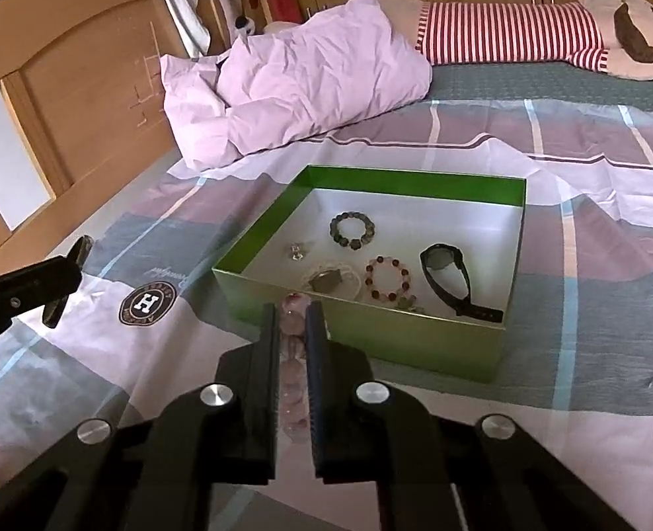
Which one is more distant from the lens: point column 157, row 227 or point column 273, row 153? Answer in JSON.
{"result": "point column 273, row 153"}

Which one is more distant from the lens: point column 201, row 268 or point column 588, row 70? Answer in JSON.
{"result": "point column 588, row 70"}

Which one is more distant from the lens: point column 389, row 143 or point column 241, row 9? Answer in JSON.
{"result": "point column 241, row 9"}

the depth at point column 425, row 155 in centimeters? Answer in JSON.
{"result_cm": 62.5}

